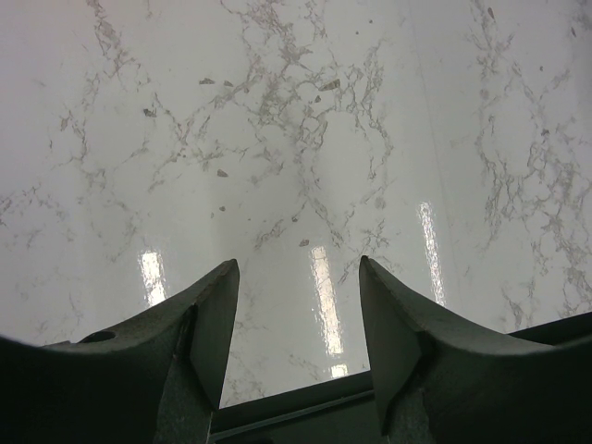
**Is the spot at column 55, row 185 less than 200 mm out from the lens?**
No.

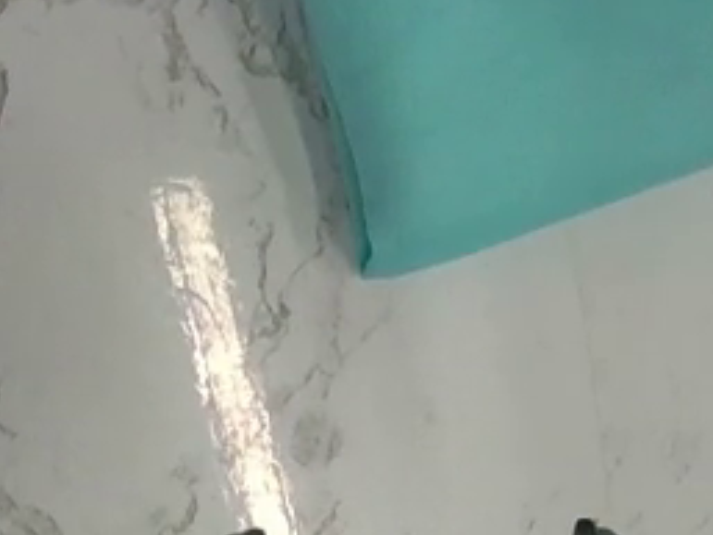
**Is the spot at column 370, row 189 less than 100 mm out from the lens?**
No.

